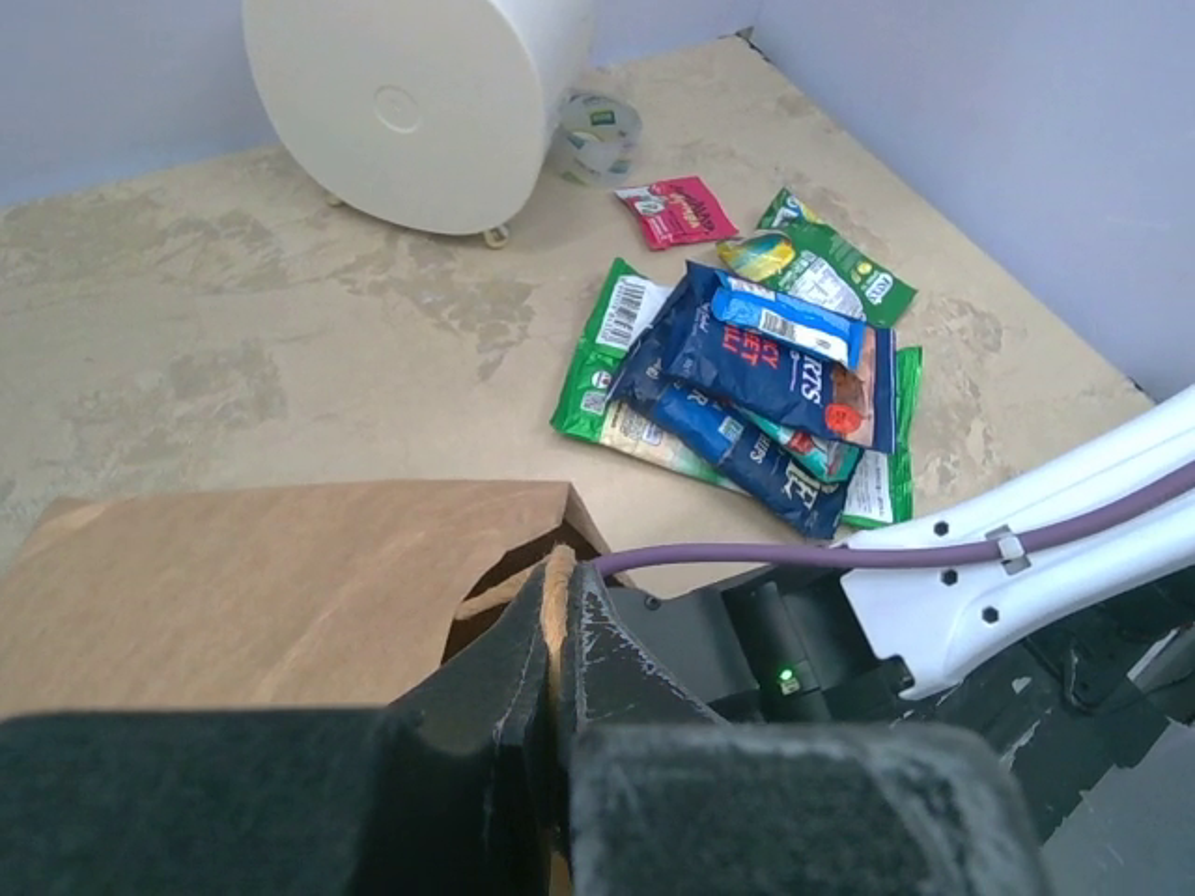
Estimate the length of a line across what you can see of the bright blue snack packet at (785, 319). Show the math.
True size ≈ 12.8 cm
Endpoints: (716, 294), (861, 347)
Apparent size = √((861 - 716)² + (347 - 294)²) = 154 px
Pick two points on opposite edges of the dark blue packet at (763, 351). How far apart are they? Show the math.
True size ≈ 18.9 cm
Endpoints: (669, 319), (893, 397)
Apparent size = √((893 - 669)² + (397 - 319)²) = 237 px
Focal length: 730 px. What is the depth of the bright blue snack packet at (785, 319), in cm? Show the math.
Depth = focal length × true size / apparent size = 730 × 12.8 / 154 = 60.7 cm
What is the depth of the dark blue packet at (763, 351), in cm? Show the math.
Depth = focal length × true size / apparent size = 730 × 18.9 / 237 = 58.2 cm
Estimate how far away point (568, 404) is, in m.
0.569
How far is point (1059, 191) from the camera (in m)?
0.747
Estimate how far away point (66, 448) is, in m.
0.494
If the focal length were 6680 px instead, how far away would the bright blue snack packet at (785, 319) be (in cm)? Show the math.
Depth = focal length × true size / apparent size = 6680 × 12.8 / 154 = 555.2 cm
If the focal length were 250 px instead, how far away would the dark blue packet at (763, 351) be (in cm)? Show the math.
Depth = focal length × true size / apparent size = 250 × 18.9 / 237 = 19.9 cm
